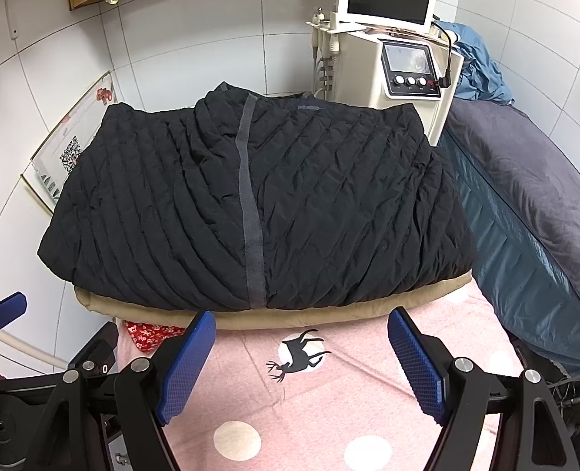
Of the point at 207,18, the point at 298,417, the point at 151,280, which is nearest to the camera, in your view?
the point at 151,280

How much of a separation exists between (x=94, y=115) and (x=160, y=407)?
1.006 meters

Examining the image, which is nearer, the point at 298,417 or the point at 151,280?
the point at 151,280

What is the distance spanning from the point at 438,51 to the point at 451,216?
2.372 feet

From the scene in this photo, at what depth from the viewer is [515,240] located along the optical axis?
725 millimetres

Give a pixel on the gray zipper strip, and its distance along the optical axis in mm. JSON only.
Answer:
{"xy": [252, 218], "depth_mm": 225}

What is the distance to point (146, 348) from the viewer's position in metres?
0.337

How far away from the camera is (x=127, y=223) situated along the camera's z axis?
22.8 centimetres

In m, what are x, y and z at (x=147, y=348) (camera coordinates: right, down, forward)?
(-0.217, 0.169, 0.337)

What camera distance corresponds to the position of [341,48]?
1.997ft

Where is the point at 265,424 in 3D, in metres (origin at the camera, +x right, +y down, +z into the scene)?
(-0.038, 0.276, 0.317)

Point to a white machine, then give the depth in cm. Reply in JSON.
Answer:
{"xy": [389, 73], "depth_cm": 60.3}

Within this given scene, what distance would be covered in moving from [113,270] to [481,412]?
0.293 meters

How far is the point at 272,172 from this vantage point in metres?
0.248

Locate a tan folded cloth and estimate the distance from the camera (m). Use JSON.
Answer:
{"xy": [285, 316], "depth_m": 0.298}

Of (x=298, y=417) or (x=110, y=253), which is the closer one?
(x=110, y=253)

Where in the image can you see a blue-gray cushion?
(553, 227)

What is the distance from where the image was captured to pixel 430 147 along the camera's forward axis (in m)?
0.293

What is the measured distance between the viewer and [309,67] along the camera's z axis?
1.008m

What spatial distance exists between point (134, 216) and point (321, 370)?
0.330 metres

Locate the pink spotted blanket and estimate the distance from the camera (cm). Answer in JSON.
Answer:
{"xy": [293, 448], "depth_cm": 29.5}

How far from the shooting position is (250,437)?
0.304 metres
